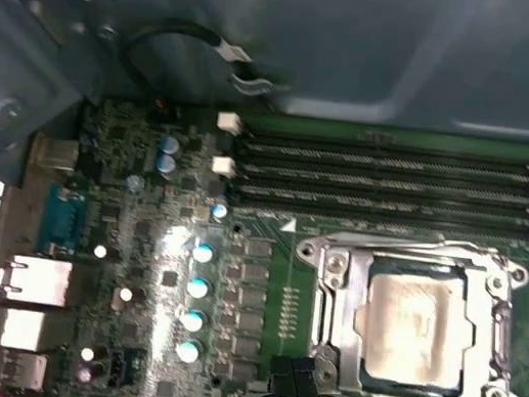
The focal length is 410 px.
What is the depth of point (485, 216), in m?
0.182
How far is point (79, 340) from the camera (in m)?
0.174
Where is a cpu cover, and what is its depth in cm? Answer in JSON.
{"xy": [341, 311], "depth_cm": 17.1}
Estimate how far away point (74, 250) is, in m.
0.181
